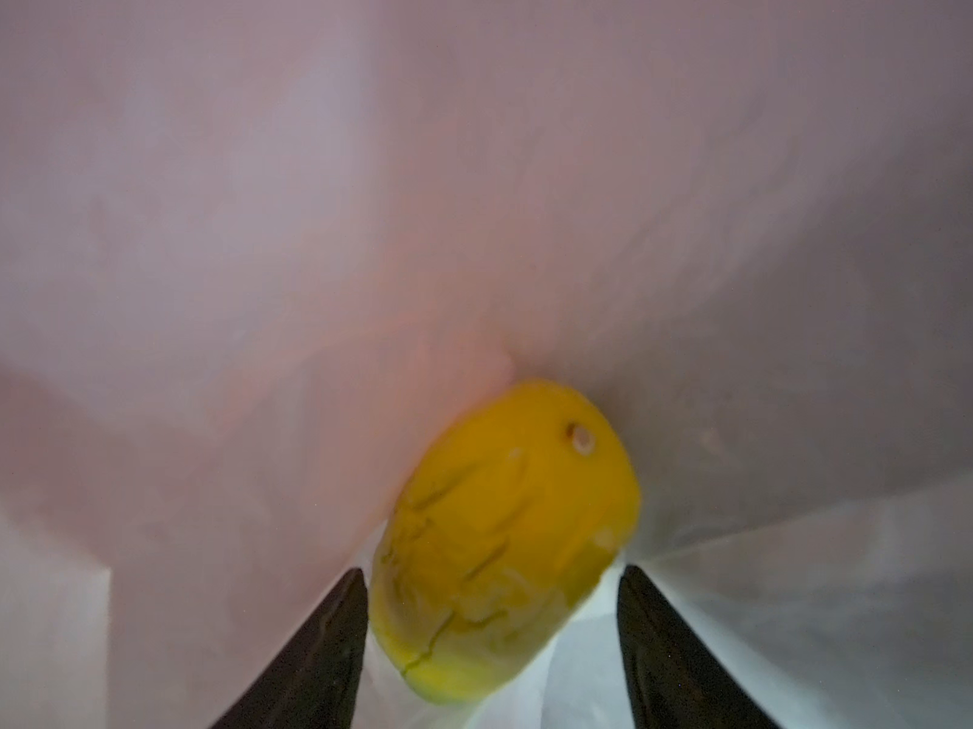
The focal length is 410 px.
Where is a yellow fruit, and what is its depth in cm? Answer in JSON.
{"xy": [512, 499], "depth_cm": 7.7}
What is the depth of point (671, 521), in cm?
9.6
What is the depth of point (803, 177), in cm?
6.4
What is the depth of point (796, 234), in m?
0.07
